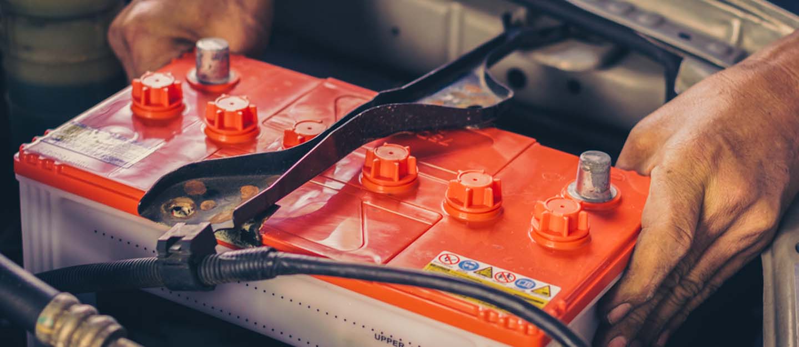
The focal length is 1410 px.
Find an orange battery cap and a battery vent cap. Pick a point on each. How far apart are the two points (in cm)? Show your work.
Orange battery cap: at (474, 196), depth ≈ 75.7 cm
Battery vent cap: at (560, 224), depth ≈ 73.6 cm
Gap across the image ≈ 4.6 cm
Depth gap = 75.7 − 73.6 = 2.1 cm
Straight-line distance = √(gap across the image² + depth gap²) = √(4.6² + 2.1²) = 5.1 cm
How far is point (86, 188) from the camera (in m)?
0.773
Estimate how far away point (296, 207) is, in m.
0.761
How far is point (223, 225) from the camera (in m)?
0.736
